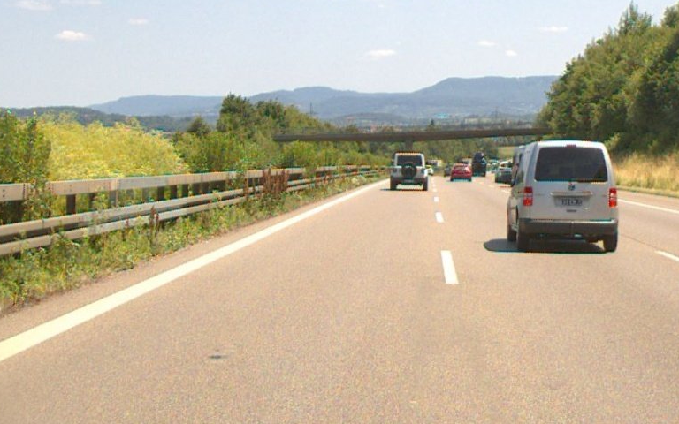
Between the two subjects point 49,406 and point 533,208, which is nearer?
point 49,406

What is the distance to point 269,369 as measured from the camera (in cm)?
1038

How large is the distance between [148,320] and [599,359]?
14.9 feet

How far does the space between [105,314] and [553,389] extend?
5733 mm

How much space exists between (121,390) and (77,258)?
792cm

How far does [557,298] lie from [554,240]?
7.83 metres

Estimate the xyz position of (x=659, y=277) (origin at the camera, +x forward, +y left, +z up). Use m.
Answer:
(18.28, -4.12, -0.82)

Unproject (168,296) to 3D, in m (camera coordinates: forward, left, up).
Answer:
(15.73, 1.85, -0.87)

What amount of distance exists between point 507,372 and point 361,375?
1.06m

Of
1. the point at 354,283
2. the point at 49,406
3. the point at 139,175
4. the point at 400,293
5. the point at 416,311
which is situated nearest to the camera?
the point at 49,406

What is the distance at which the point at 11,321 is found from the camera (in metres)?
13.3

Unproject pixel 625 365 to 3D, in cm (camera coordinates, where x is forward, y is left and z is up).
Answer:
(1063, -214, -109)

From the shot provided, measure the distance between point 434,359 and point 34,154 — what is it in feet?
26.3

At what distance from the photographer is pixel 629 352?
11302 millimetres

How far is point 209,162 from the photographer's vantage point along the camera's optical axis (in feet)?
112

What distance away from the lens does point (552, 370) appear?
10.4 m

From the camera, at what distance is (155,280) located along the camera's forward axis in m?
17.5

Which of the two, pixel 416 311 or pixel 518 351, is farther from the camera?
pixel 416 311

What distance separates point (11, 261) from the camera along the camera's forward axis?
15.5 metres

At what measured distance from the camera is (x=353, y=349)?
11.5 metres

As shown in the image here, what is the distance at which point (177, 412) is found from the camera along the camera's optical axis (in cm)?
868

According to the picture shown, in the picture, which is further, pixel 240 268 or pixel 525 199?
pixel 525 199

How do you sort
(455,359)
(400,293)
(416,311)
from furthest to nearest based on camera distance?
(400,293) > (416,311) > (455,359)
